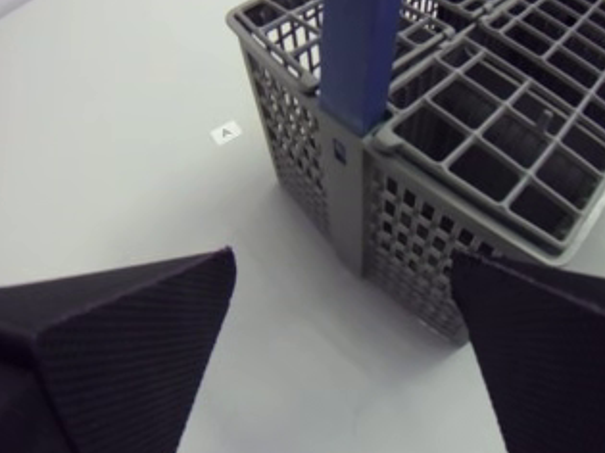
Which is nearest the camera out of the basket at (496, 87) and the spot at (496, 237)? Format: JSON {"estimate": "spot at (496, 237)"}
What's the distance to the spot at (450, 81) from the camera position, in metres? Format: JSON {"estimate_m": 0.127}
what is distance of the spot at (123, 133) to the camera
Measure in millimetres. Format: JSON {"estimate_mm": 290}
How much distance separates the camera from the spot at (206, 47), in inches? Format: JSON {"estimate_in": 12.8}
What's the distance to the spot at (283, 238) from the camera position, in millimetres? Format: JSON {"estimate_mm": 241}
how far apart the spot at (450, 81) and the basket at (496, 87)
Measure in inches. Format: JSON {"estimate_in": 0.7}
